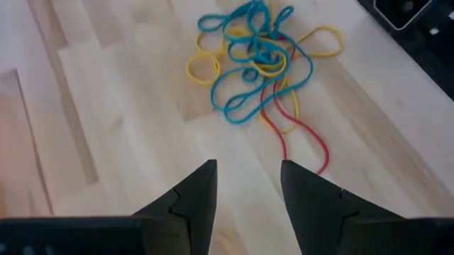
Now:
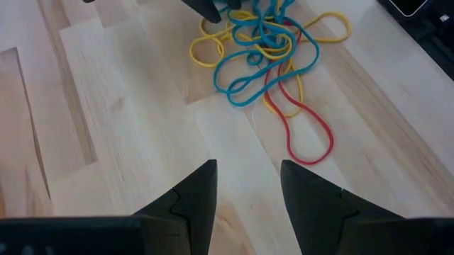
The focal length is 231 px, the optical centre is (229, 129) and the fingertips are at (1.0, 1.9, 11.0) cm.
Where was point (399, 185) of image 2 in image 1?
[393, 198]
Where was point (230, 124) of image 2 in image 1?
[228, 141]
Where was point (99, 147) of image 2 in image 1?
[100, 166]
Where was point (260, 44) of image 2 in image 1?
[255, 60]
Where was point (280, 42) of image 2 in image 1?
[275, 58]
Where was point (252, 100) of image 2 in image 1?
[249, 117]
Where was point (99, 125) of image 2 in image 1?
[100, 144]
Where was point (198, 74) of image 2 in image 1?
[195, 92]
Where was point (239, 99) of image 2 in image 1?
[236, 116]
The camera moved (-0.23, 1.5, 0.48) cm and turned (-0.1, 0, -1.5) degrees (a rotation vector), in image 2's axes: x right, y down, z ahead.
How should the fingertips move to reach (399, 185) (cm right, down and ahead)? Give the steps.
Same point in image 1: (393, 198)
Lens distortion: small
Corrected for the turn = (393, 198) rotated by (0.1, 0, 1.5) degrees = (391, 202)
Parallax in y = 202 - 185 = 17 px
Pixels from centre = 202 - 129 = 73 px
Depth = (focal length · move down - pixels from centre · move ahead) / parallax = (231 · 1.5 - 73 · 0.48) / 17 = (346.5 - 35.04) / 17 = 311.46 / 17 = 18.3 cm
Right of the camera ≈ 13.7 cm
Down from the camera ≈ 4.5 cm
From the fingertips = (right, down, depth) - fingertips = (13.7, 4.5, 18.3) - (1.0, 1.9, 11.0) = (12.7, 2.6, 7.3) cm
Would closing now pinch that exact spot? no
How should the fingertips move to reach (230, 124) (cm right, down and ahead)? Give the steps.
Same point in image 1: (228, 141)
Lens distortion: small
Corrected for the turn = (228, 141) rotated by (0.1, 0, 1.5) degrees = (228, 141)
Parallax in y = 141 - 124 = 17 px
Pixels from centre = 141 - 129 = 12 px
Depth = (focal length · move down - pixels from centre · move ahead) / parallax = (231 · 1.5 - 12 · 0.48) / 17 = (346.5 - 5.76) / 17 = 340.74 / 17 = 20.0 cm
Right of the camera = (x - centre x) · depth / focal length = (230 - 229) · 20.0 / 231 = 0.1 cm
Down from the camera = (y - centre y) · depth / focal length = (124 - 129) · 20.0 / 231 = -0.4 cm
From the fingertips = (right, down, depth) - fingertips = (0.1, -0.4, 20.0) - (1.0, 1.9, 11.0) = (-0.9, -2.3, 9.0) cm
Would closing now pinch that exact spot? no
